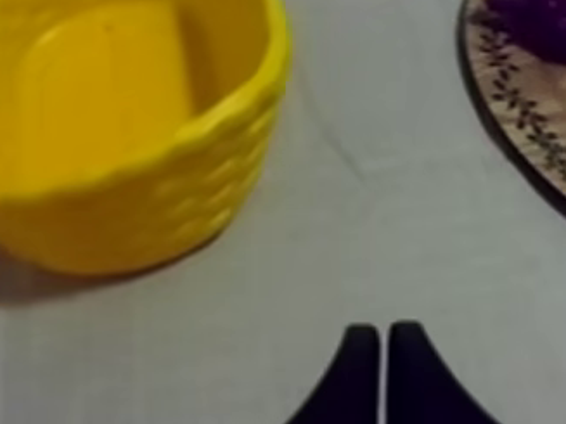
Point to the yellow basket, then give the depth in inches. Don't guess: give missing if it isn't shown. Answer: column 134, row 206, 10.7 inches
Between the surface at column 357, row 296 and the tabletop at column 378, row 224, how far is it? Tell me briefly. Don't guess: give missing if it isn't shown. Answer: 1.7 inches
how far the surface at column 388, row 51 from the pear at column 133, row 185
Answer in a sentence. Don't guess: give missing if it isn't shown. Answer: missing
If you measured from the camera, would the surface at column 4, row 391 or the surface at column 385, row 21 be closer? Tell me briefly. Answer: the surface at column 4, row 391
